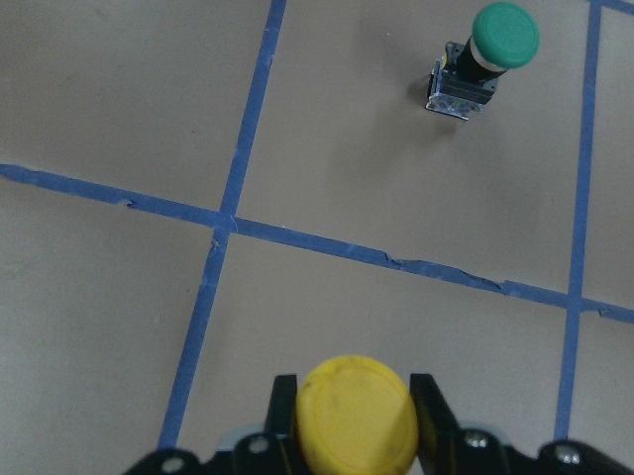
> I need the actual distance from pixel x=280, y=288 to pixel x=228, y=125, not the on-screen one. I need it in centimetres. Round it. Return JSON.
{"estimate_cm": 11}
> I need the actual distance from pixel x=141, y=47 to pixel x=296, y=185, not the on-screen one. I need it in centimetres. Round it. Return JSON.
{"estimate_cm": 13}
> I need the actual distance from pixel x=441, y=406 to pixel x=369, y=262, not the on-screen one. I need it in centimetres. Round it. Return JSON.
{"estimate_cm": 16}
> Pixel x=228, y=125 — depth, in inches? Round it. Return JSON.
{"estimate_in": 12}
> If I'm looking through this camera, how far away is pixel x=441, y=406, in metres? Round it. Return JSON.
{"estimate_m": 0.13}
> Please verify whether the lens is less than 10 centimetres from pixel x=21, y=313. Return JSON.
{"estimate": false}
